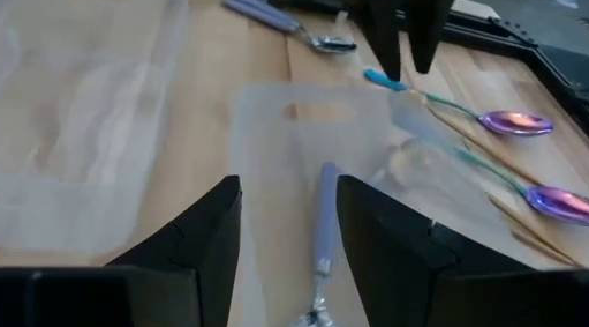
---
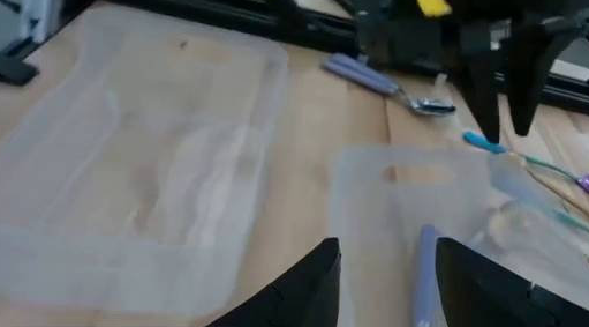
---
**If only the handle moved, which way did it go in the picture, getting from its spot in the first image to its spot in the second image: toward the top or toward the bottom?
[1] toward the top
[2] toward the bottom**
2

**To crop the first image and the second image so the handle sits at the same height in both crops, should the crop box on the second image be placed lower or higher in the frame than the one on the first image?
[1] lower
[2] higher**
1

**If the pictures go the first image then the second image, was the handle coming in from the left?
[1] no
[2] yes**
2

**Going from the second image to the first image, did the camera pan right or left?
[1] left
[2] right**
2

